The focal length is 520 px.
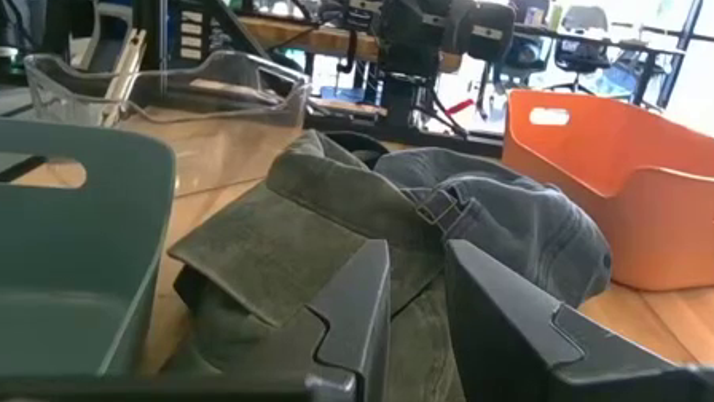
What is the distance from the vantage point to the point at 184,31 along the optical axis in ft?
2.415

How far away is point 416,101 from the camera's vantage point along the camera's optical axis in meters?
0.758

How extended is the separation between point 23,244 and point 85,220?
4.8 cm

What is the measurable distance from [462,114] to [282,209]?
22.74 inches

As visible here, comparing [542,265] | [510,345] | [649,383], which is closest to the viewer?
[649,383]

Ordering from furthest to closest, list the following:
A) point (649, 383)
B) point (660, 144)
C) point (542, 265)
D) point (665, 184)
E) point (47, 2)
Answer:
point (47, 2) > point (660, 144) > point (665, 184) > point (542, 265) > point (649, 383)

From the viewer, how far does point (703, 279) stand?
46.5cm

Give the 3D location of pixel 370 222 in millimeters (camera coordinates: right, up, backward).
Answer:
(9, -13, -320)

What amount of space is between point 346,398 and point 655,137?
67.7 cm

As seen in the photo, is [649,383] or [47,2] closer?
[649,383]

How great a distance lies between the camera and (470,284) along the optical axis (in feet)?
0.289

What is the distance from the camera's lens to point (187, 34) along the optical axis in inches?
29.03

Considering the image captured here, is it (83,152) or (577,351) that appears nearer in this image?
(577,351)

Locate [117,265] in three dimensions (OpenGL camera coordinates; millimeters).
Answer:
(-163, -44, -359)

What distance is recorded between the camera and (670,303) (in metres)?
0.448

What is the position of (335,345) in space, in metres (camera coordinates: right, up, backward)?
(-0.003, -0.018, -0.064)

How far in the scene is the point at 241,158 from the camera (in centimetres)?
55.7

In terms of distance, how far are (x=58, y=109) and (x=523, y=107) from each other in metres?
0.499

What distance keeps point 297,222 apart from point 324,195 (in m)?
0.024

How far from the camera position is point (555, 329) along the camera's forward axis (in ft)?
0.222

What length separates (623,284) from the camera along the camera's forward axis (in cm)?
46.6

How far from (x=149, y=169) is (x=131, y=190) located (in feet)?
0.071

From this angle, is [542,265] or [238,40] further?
[238,40]
